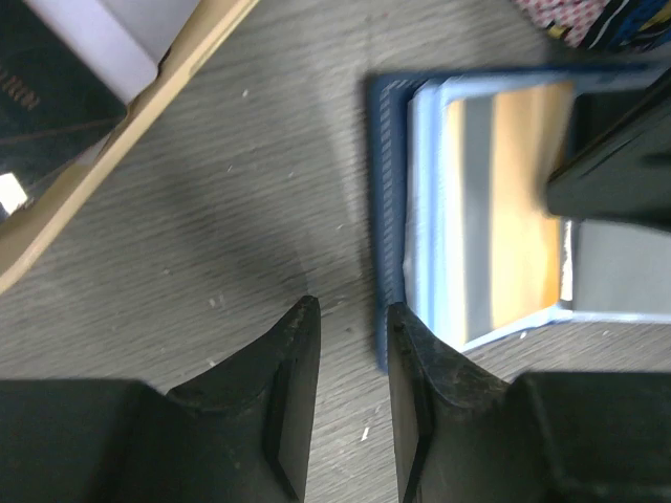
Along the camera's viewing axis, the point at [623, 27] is 13cm out.
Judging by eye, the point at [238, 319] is 15cm from the camera.
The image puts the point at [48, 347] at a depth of 13cm.
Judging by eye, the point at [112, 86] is 10cm from the camera.
